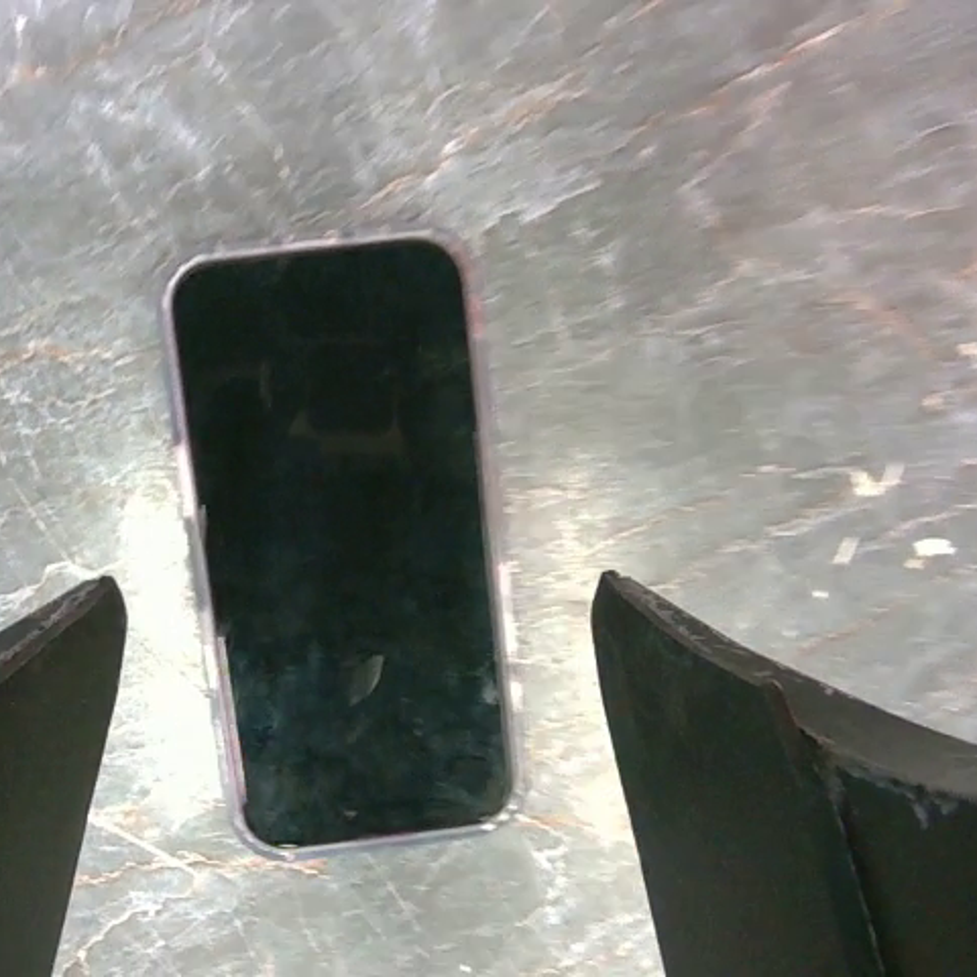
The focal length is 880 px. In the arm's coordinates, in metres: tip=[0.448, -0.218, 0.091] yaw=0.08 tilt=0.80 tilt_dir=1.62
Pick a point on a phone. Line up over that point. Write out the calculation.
Phone: at (340, 540)
Where the gripper would land: (353, 546)
Error right in the image ≈ -0.003 m
Error up in the image ≈ 0.001 m
Image right, in the arm's axes = (cos(yaw), sin(yaw)) = (cos(0.08), sin(0.08)) = (0.997, 0.080)
Image up, in the arm's axes = (-sin(yaw), cos(yaw)) = (-0.080, 0.997)
Move = error right * image right + error up * image up = -0.003 * (0.997, 0.080) + 0.001 * (-0.080, 0.997) = (-0.003, 0.001) m
New position = tip + move = (0.448, -0.218) + (-0.003, 0.001) = (0.445, -0.217) m
Length of the move = sqrt((-0.003)^2 + 0.001^2) = 0.003 m
Lined up before the move (within 0.02 m)? 0.003 < 0.02, so yes
